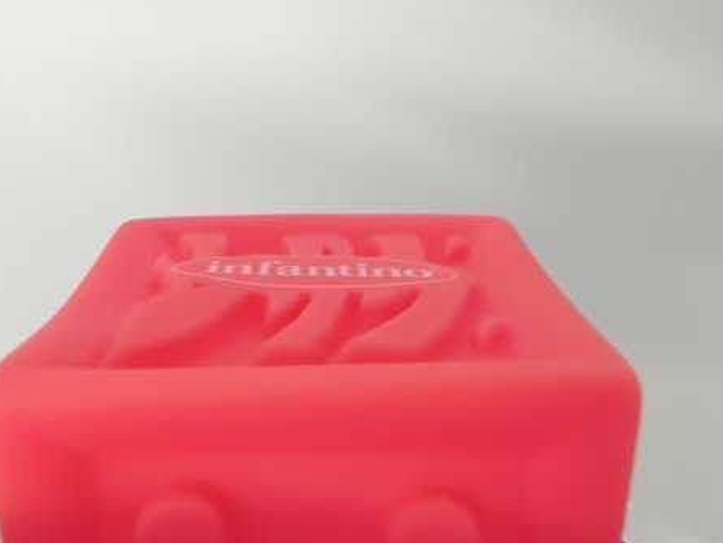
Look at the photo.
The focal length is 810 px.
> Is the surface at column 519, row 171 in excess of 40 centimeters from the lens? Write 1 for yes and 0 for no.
0
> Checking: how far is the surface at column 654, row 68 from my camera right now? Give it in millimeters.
Somewhere near 230 millimeters.
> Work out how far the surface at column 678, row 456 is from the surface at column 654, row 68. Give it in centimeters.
The distance is about 12 centimeters.
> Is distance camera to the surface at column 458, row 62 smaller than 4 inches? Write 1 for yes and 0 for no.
0
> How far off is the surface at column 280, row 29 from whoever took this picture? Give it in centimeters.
I'd estimate 22 centimeters.
